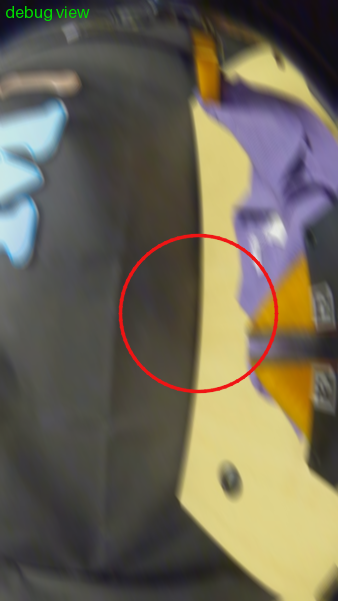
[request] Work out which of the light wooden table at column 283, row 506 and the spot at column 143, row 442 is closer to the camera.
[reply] The light wooden table at column 283, row 506
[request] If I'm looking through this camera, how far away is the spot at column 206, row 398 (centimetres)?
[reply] 41.0 centimeters
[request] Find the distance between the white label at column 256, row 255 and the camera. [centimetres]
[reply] 34.5 centimeters
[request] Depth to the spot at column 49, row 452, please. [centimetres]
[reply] 31.9 centimeters
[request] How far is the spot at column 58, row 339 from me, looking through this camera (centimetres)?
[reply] 35.6 centimeters
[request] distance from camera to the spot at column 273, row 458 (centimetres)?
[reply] 24.4 centimeters
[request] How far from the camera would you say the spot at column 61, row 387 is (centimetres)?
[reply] 34.8 centimeters
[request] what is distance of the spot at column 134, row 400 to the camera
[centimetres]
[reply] 40.6 centimeters
